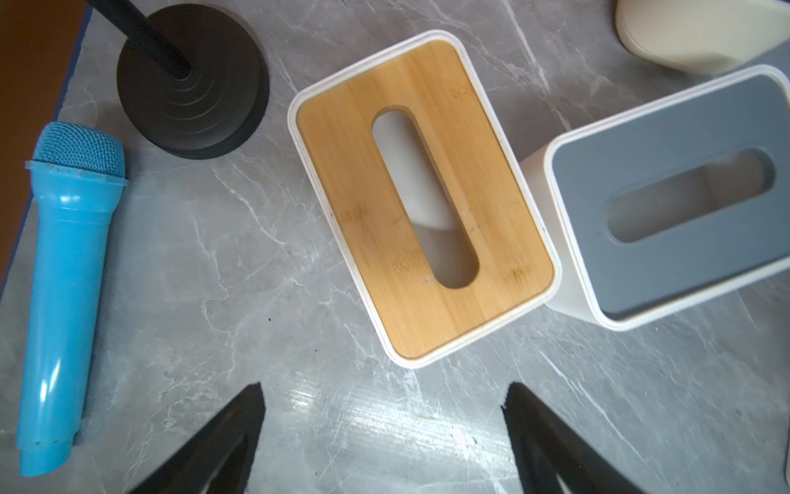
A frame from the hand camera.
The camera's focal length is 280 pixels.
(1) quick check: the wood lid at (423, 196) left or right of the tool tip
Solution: right
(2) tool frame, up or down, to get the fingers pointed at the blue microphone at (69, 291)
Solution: down
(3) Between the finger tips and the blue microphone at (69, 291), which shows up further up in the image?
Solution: the blue microphone at (69, 291)
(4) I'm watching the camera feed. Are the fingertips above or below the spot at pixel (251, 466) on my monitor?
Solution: above
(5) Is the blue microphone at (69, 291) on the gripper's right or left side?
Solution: left
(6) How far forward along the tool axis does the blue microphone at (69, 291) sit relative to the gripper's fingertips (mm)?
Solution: 99 millimetres
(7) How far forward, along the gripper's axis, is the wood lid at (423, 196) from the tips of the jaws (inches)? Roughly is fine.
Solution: 6 inches
